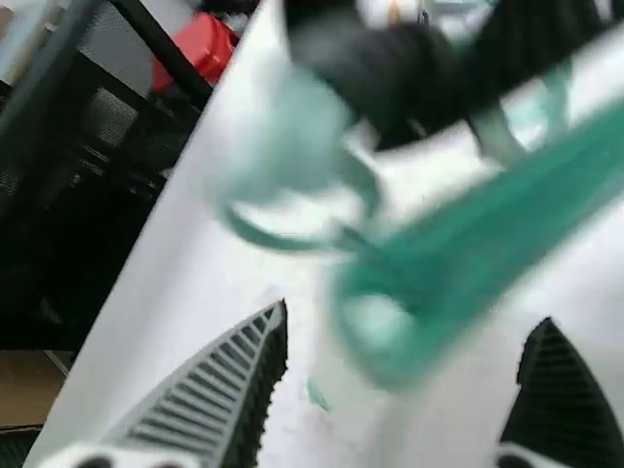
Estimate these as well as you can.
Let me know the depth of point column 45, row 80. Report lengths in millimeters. 433 millimeters.
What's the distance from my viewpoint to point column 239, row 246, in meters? 0.435 meters.
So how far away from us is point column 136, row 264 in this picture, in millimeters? 519 millimeters.
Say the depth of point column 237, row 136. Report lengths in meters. 0.508 meters.
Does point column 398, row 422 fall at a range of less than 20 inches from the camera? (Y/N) Y.
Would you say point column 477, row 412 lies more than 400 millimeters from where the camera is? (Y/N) N.
